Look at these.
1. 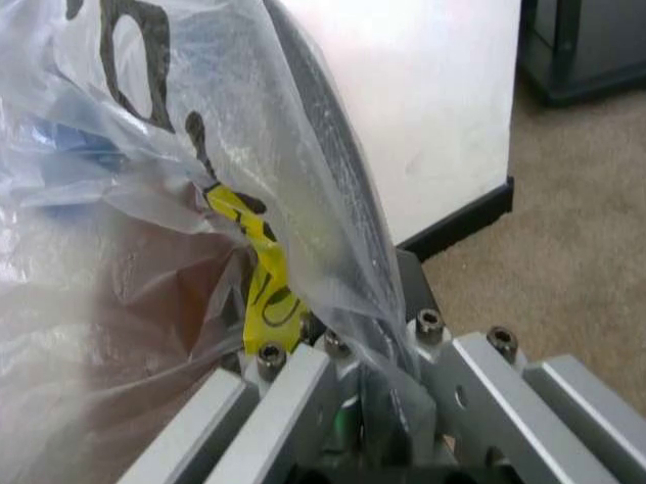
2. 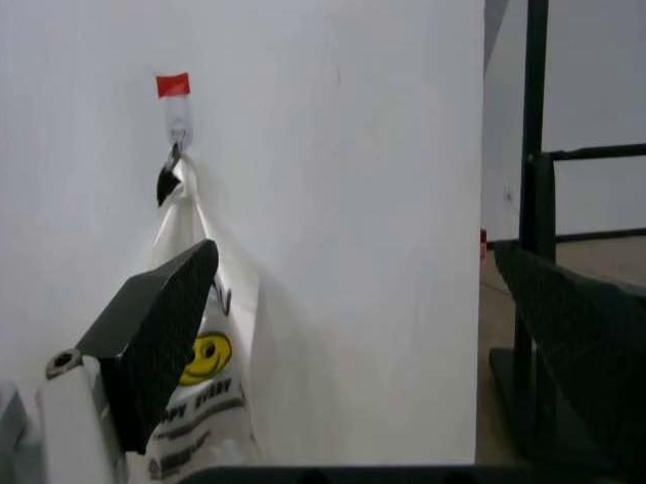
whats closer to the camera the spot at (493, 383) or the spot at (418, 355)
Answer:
The spot at (418, 355)
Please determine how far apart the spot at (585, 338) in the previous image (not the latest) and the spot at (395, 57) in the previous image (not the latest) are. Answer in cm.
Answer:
38.3 cm
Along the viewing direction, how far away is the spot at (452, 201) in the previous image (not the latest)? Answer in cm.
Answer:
56.2 cm
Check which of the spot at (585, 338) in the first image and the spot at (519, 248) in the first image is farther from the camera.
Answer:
The spot at (519, 248) in the first image
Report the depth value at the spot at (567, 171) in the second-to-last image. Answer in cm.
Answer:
62.6 cm
